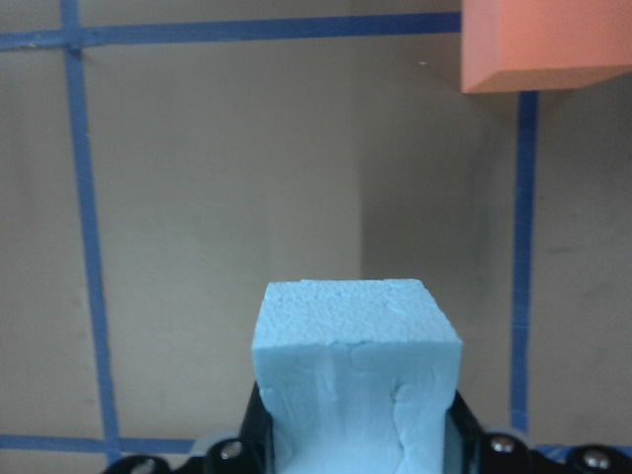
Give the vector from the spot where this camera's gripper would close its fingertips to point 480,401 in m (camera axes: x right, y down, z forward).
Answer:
(0.079, 0.035, 0.097)

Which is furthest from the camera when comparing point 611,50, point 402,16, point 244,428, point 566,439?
point 566,439

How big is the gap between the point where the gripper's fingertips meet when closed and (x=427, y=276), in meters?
0.107

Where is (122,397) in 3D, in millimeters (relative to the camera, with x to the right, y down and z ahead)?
(-116, 96, 274)

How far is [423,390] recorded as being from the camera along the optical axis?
0.408ft

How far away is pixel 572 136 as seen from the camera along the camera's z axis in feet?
0.766

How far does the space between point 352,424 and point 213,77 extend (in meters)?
0.190

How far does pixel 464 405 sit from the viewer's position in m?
0.126

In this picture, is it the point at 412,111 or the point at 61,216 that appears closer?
the point at 412,111

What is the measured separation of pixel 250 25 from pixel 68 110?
110 millimetres

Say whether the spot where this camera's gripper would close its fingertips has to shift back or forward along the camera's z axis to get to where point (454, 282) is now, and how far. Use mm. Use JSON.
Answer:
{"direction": "forward", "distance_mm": 89}

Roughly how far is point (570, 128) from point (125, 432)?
30.3 centimetres

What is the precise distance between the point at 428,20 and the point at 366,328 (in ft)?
0.567

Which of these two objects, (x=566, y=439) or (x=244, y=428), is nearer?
(x=244, y=428)

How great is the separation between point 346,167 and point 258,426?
155mm

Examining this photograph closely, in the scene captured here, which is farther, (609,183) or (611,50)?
(609,183)

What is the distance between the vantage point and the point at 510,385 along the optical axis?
0.255 m

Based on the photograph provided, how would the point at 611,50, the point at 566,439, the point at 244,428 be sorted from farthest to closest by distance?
the point at 566,439 → the point at 611,50 → the point at 244,428

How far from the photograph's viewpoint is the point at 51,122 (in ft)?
0.830

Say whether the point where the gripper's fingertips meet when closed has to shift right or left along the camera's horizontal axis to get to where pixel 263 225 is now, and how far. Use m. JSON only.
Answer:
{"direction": "left", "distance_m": 0.042}

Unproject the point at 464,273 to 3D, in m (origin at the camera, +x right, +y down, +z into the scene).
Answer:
(0.079, 0.019, 0.248)

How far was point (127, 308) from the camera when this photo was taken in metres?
0.265

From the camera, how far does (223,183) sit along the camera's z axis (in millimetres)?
250

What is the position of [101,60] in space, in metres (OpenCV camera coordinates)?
(-0.116, -0.095, 0.246)

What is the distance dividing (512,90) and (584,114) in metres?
0.040

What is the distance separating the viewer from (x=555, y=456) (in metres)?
0.256

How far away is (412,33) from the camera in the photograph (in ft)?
0.762
